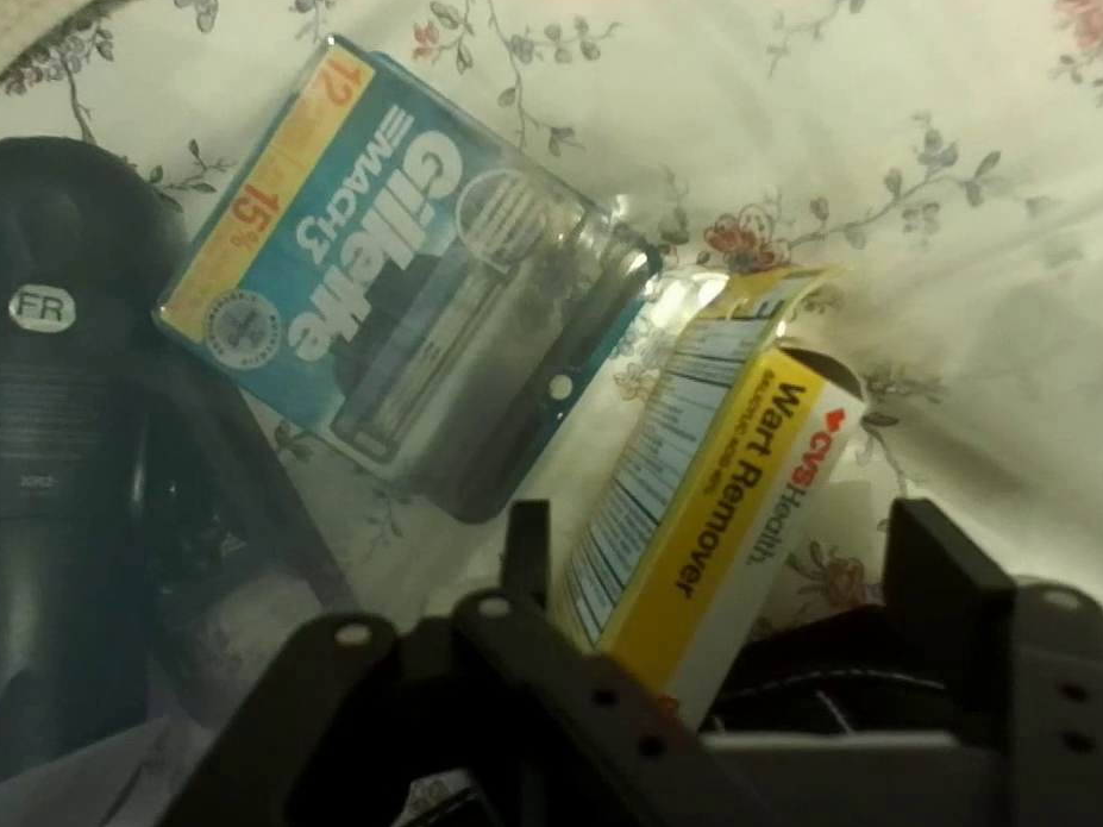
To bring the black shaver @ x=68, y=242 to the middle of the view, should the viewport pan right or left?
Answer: left
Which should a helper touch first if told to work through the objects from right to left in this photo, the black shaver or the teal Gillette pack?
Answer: the teal Gillette pack
